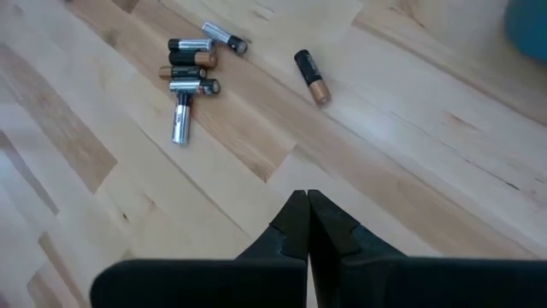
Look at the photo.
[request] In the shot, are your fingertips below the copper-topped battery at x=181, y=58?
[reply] Yes.
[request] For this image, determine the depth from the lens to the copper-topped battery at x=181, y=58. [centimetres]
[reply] Roughly 27.2 centimetres.
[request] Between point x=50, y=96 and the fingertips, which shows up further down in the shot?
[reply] The fingertips.
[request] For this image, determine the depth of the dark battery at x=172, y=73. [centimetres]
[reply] Roughly 27.3 centimetres.
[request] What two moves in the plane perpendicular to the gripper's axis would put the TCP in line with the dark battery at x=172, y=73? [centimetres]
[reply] Left: 11.5 centimetres, up: 3.8 centimetres.
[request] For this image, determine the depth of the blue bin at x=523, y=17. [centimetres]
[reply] Roughly 17.5 centimetres.
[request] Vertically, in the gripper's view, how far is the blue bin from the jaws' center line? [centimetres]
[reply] Up: 7.8 centimetres.
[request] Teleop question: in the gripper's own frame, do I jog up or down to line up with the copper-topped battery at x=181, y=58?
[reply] Up.
